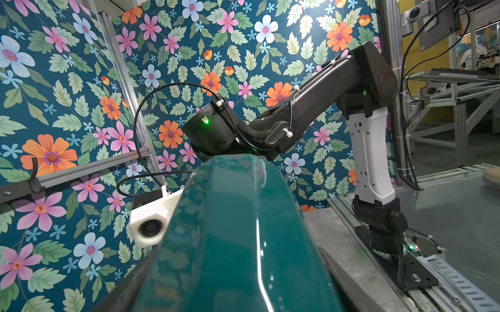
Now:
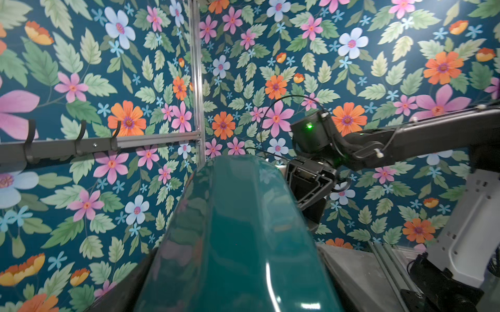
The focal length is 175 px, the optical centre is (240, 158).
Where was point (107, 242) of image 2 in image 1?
[58, 298]
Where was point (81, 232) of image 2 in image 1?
[17, 298]
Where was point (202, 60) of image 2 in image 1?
[130, 74]
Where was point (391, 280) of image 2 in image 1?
[347, 223]
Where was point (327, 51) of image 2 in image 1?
[247, 40]
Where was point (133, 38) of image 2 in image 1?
[32, 64]
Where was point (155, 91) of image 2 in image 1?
[79, 116]
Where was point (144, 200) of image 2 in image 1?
[98, 236]
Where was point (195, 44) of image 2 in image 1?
[117, 59]
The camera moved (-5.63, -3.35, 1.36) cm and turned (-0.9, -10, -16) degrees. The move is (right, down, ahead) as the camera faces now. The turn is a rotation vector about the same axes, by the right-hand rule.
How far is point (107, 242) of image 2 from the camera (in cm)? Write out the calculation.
Same point in image 1: (58, 298)
Lens distortion: small, but non-square pixels can throw off triangulation
Depth ≈ 48.9 cm
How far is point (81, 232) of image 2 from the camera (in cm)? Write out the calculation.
Same point in image 1: (17, 298)
Lens distortion: small, but non-square pixels can throw off triangulation
Depth ≈ 43.1 cm
